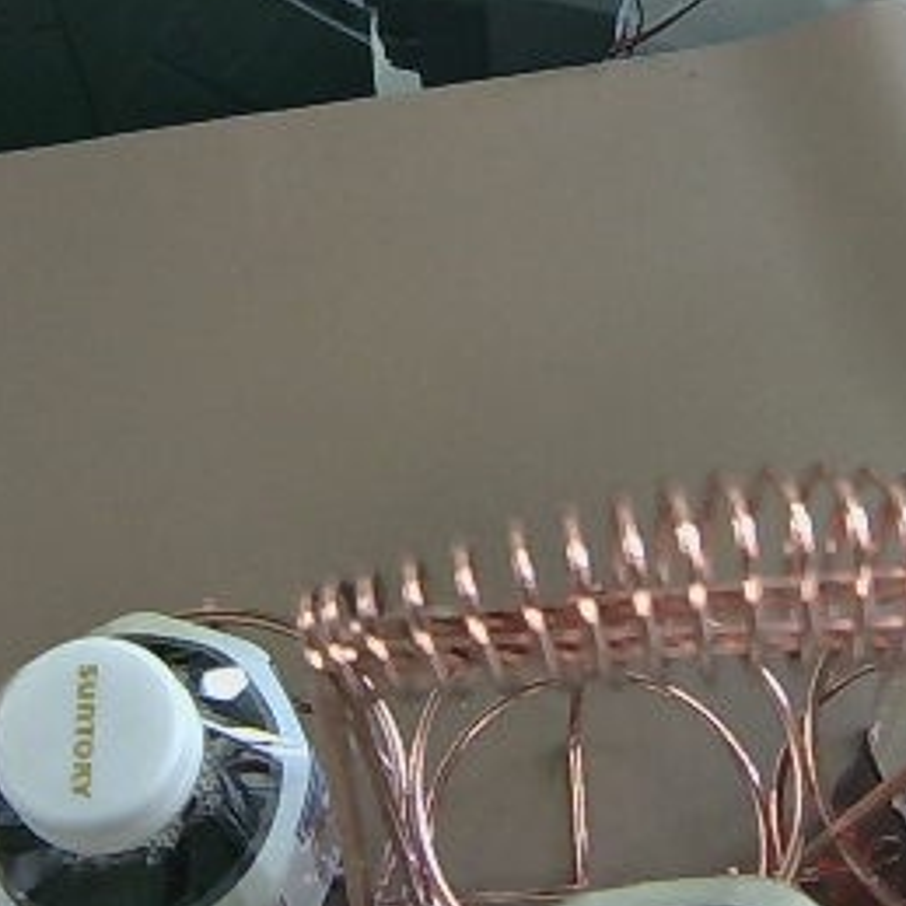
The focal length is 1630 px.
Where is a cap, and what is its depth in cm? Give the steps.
Pixel: (92, 732)
Edge pixels: (28, 663), (164, 826)
Apparent size = sqrt((164 - 28)^2 + (826 - 663)^2) = 212 px
Actual size: about 3.3 cm
Depth = focal length * actual size / apparent size = 1630 * 3.3 / 212 = 25.4 cm
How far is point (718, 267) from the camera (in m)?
0.555
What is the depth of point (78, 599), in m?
0.478
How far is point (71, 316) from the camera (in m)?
0.530
